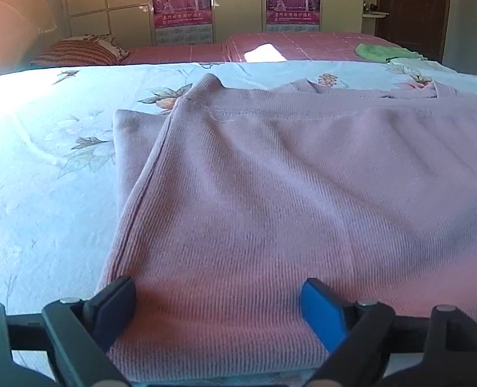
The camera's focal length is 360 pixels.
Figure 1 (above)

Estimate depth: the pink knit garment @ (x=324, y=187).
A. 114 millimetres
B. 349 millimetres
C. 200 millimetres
C
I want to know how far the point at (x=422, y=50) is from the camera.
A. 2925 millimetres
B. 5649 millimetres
A
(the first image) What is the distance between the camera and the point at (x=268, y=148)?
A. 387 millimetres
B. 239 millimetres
B
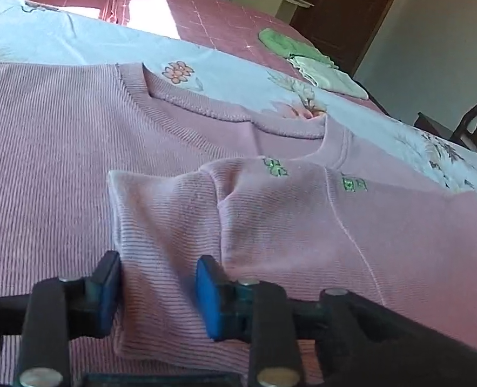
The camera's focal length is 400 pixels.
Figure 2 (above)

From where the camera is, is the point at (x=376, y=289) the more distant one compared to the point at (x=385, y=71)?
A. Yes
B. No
B
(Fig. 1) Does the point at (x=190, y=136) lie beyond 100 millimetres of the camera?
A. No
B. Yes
B
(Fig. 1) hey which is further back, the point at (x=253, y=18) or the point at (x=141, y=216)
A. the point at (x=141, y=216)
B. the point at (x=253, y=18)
B
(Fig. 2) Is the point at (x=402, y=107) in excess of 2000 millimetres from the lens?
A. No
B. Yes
B
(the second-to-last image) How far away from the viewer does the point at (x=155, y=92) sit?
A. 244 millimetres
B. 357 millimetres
B
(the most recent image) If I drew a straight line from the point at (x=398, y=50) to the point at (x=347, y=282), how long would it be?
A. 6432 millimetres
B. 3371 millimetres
B
